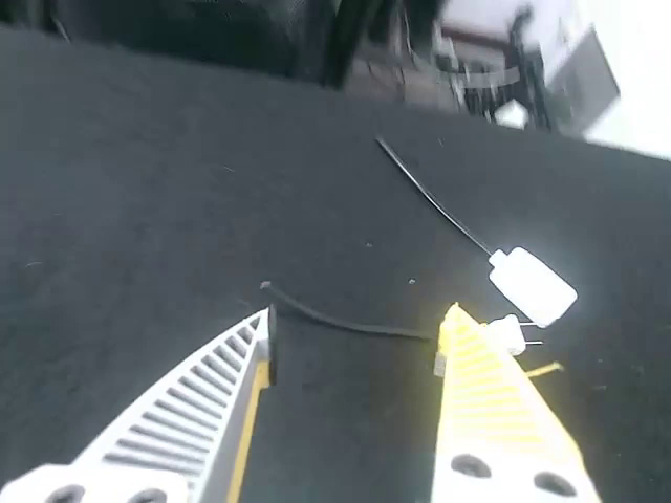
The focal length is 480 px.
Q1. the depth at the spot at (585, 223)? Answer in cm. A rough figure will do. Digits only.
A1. 36

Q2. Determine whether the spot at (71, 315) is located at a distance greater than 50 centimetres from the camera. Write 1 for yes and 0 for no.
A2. 0

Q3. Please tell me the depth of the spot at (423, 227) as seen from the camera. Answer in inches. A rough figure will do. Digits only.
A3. 13

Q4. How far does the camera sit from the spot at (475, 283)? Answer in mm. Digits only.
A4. 317

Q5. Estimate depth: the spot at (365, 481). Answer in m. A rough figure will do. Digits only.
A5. 0.24

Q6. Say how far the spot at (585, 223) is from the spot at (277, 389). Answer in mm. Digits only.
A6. 263

